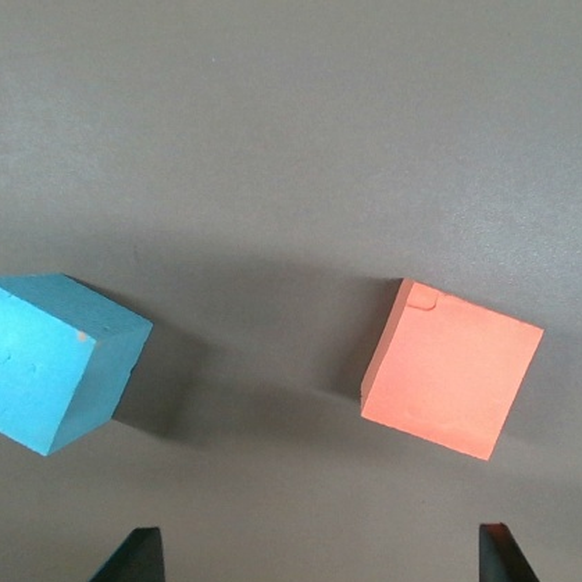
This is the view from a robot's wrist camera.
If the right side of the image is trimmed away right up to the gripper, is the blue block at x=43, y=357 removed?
no
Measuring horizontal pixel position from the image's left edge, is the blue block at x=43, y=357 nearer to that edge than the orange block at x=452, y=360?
yes
